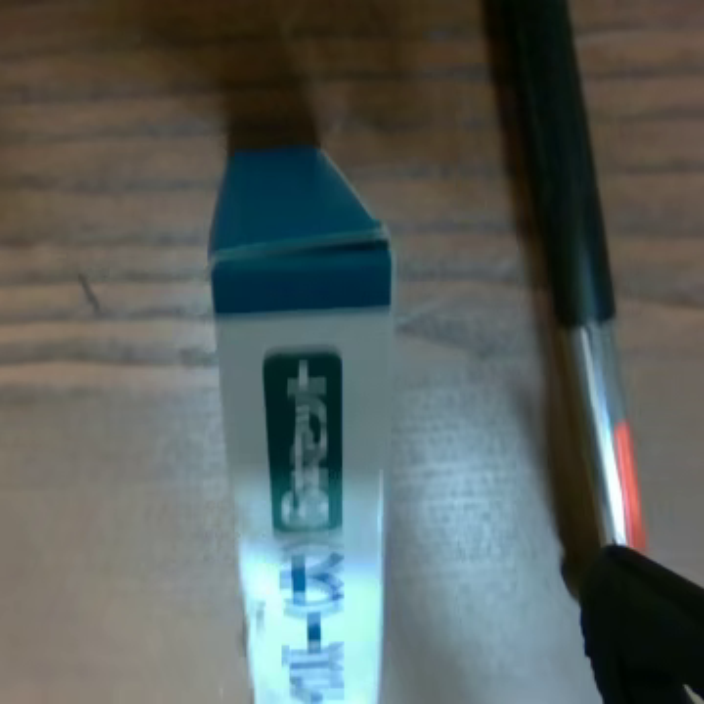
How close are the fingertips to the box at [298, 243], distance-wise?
0.05 m.
